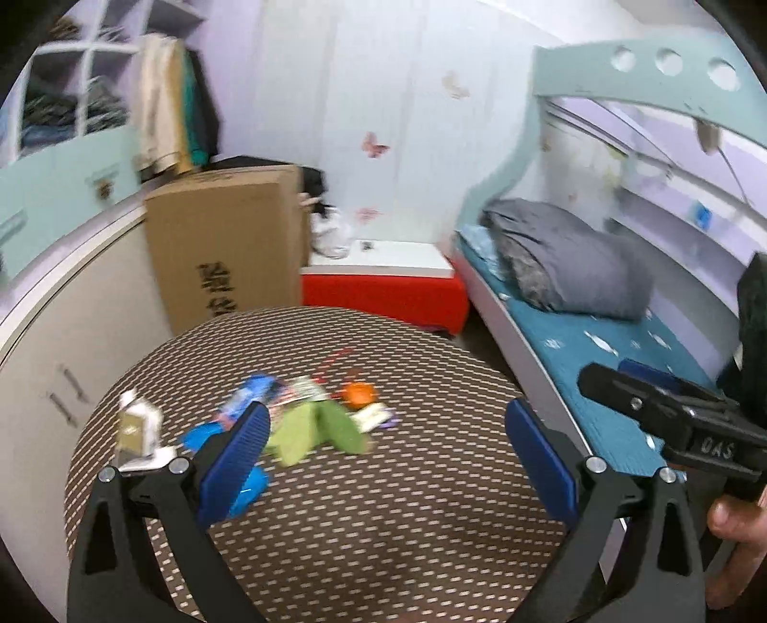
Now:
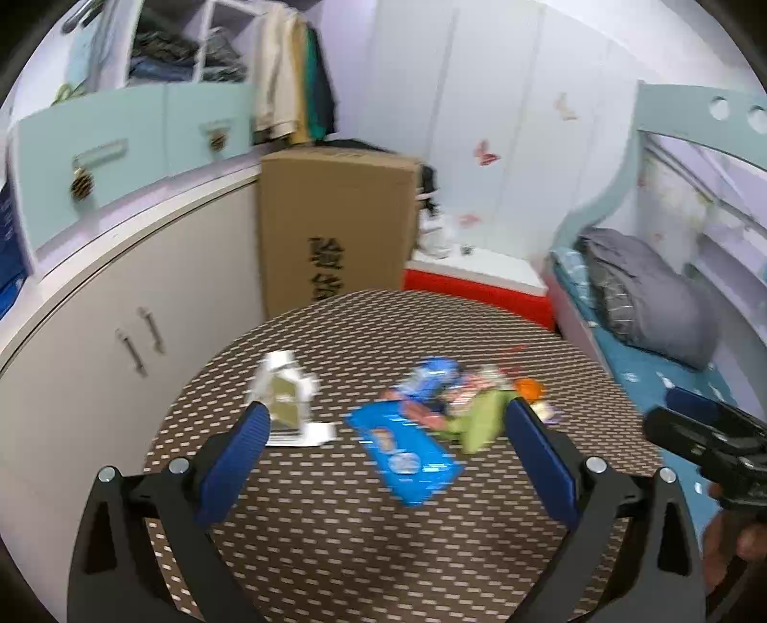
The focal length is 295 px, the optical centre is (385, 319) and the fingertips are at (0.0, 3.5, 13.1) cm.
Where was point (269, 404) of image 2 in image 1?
[120, 436]
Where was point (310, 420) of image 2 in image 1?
[159, 445]
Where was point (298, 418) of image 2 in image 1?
[145, 445]
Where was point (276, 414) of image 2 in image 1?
[123, 445]
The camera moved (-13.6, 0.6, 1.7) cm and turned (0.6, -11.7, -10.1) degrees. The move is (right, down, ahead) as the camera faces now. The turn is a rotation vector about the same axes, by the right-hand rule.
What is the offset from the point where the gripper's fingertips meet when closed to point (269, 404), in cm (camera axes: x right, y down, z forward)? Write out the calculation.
Match in image 1: (120, 436)
Lens distortion: too large to triangulate
Depth: about 20.3 cm
Right of the camera: about -8.7 cm
Down from the camera: about 6.3 cm
From the fingertips = (right, down, depth) - fingertips = (-8.7, 6.3, 20.3) - (0.0, 3.5, 13.1) = (-8.7, 2.8, 7.2) cm
Between the fingers? no
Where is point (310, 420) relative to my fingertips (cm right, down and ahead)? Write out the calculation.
Match in image 1: (159, 445)
Lens distortion: too large to triangulate
Depth: about 24.5 cm
Right of the camera: about -6.7 cm
Down from the camera: about 8.9 cm
From the fingertips = (right, down, depth) - fingertips = (-6.7, 8.9, 24.5) - (0.0, 3.5, 13.1) = (-6.7, 5.4, 11.4) cm
Between the fingers? no
